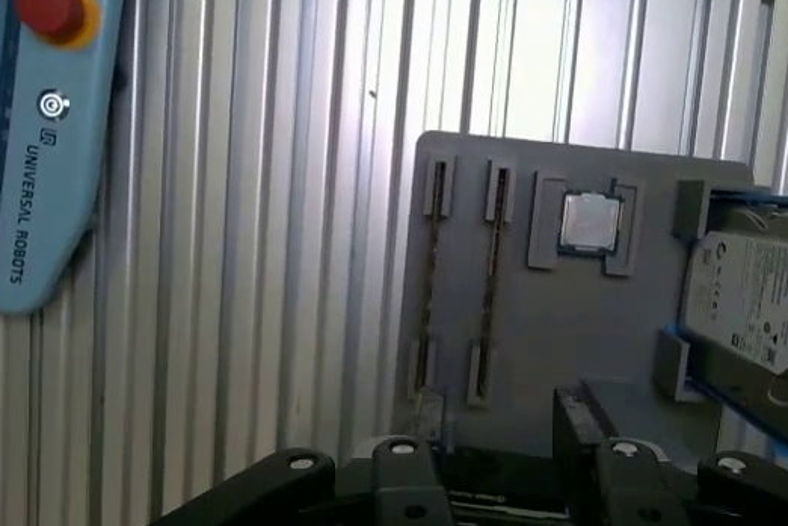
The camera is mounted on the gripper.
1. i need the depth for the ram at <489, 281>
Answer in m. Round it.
0.36
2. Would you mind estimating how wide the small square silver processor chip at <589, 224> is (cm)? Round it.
3
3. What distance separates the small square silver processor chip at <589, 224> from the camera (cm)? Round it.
35
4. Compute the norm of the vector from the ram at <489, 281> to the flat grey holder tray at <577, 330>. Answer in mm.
63
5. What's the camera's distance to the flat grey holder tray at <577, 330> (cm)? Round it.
37
